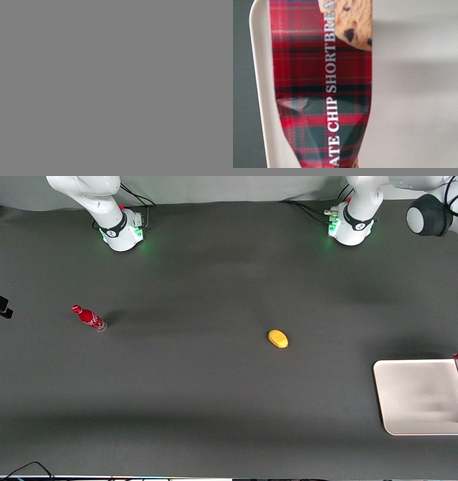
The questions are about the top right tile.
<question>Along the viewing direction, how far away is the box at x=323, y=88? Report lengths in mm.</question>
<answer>Around 79 mm.</answer>
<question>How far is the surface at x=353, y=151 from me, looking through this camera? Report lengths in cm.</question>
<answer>Around 8.0 cm.</answer>
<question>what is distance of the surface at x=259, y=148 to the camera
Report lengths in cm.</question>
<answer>Around 28.3 cm.</answer>
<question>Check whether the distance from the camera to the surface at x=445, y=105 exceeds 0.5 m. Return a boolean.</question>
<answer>False</answer>
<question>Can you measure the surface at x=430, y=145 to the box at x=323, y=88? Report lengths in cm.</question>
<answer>Around 19.8 cm.</answer>
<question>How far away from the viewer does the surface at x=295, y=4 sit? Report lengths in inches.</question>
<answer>Around 3.1 in.</answer>
